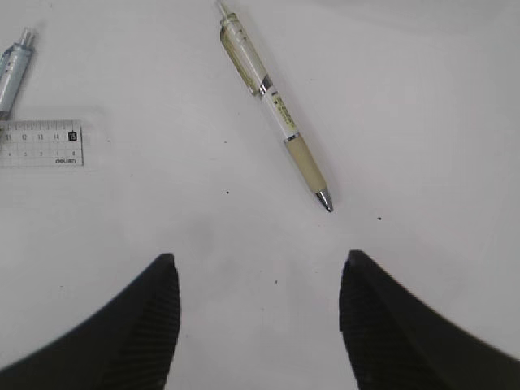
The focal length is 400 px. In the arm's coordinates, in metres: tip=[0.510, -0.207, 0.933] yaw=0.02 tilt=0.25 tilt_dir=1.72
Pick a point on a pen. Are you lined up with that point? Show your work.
Pen: pixel (274, 105)
Where the gripper would land: (260, 180)
Offset right in the picture ≈ 0.008 m
Offset up in the picture ≈ 0.048 m
Picture right, in the arm's axes = (cos(yaw), sin(yaw)) = (cos(0.02), sin(0.02)) = (1.000, 0.020)
Picture up, in the arm's axes = (-sin(yaw), cos(yaw)) = (-0.020, 1.000)
Move = offset right × picture right + offset up × picture up = 0.008 × (1.000, 0.020) + 0.048 × (-0.020, 1.000) = (0.007, 0.048) m
New position = tip + move = (0.510, -0.207) + (0.007, 0.048) = (0.517, -0.159) m
Distance to move = √(0.007² + 0.048²) = 0.049 m
Lined up (within 0.02 m)? 0.049 ≥ 0.02, so no
